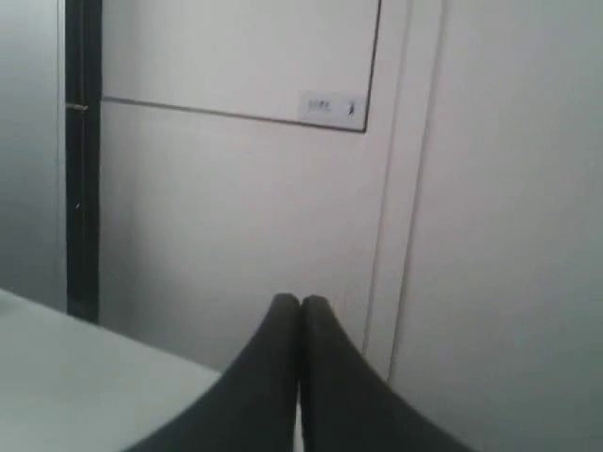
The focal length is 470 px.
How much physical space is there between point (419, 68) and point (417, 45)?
4.5 cm

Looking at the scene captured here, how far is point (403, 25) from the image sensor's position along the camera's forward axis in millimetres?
935

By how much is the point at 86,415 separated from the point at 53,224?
865 mm

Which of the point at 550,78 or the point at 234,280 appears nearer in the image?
the point at 550,78

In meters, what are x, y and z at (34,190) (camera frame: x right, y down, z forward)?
(-0.756, -0.100, 1.332)

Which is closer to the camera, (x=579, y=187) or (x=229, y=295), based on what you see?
(x=579, y=187)

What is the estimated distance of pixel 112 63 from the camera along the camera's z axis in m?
1.25

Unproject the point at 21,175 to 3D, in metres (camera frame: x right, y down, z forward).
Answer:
(-0.803, -0.145, 1.346)

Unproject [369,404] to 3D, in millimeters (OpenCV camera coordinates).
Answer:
(10, 27, 73)

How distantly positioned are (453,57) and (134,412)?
0.82 metres

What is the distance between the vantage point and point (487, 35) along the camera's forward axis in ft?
2.88

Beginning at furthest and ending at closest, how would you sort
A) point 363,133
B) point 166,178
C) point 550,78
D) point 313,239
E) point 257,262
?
point 166,178 > point 257,262 > point 313,239 > point 363,133 > point 550,78

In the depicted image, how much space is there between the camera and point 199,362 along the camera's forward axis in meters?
1.29

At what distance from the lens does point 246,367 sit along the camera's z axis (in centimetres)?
8.3

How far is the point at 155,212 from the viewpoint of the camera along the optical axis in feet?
4.19

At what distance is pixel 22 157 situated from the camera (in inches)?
52.50

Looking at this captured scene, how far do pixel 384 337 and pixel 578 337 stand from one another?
372 mm

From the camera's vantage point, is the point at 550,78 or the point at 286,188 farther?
the point at 286,188

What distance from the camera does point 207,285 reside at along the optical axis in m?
1.24

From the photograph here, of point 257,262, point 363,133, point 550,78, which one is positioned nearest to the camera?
point 550,78

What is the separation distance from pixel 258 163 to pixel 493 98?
0.53 m

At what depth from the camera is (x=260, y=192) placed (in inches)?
44.51

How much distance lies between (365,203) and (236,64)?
17.75 inches
